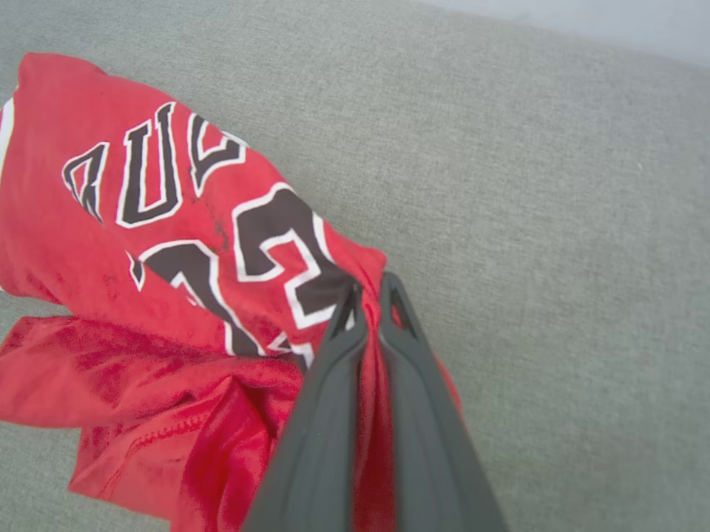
What distance separates the spot at (192, 263) from the camera? Measure in m. No need to be exact.
=> around 0.13 m
How far does the camera sit from the spot at (505, 155)? Measure in m. No need to be exact.
=> around 0.22 m
the camera and the spot at (400, 68) less than 0.6 m apart? Return a boolean.
=> true
Of the spot at (57, 100) and the spot at (137, 409), which has the smaller depth?
=> the spot at (137, 409)
